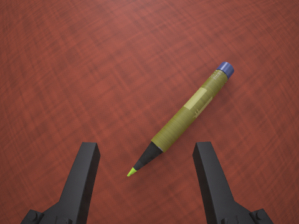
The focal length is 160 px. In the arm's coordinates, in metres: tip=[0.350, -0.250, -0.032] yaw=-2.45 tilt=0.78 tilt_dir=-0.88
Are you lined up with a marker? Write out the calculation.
Marker: at (185, 116)
Going straight down, the gripper lands at: (146, 146)
Gap right in the picture ≈ 0.031 m
Gap up in the picture ≈ 0.025 m
Picture right, in the arm's axes = (cos(yaw), sin(yaw)) = (cos(-2.45), sin(-2.45)) = (-0.770, -0.638)
Picture up, in the arm's axes = (-sin(yaw), cos(yaw)) = (0.638, -0.770)
Move = gap right × picture right + gap up × picture up = 0.031 × (-0.770, -0.638) + 0.025 × (0.638, -0.770) = (-0.008, -0.039) m
Target = tip + move = (0.350, -0.250) + (-0.008, -0.039) = (0.342, -0.289) m
Distance to move = √((-0.008)² + (-0.039)²) = 0.040 m
Lined up (within 0.02 m)? 0.040 ≥ 0.02, so no
